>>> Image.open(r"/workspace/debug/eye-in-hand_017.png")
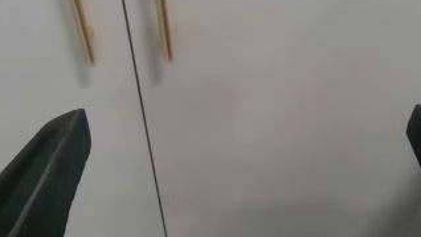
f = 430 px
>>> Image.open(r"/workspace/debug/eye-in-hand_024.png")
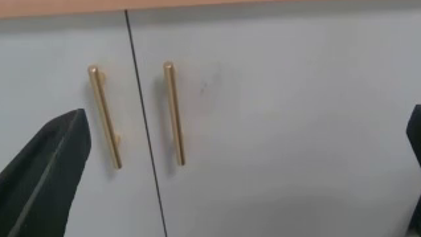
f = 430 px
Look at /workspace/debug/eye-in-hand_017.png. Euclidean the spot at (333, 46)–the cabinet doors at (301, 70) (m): 0.04
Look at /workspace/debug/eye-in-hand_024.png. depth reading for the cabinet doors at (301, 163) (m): 0.60
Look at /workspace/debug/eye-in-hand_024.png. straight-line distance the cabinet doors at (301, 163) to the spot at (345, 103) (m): 0.11
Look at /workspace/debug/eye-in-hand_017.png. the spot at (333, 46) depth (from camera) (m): 0.49
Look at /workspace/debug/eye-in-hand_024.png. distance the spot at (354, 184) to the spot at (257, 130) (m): 0.19
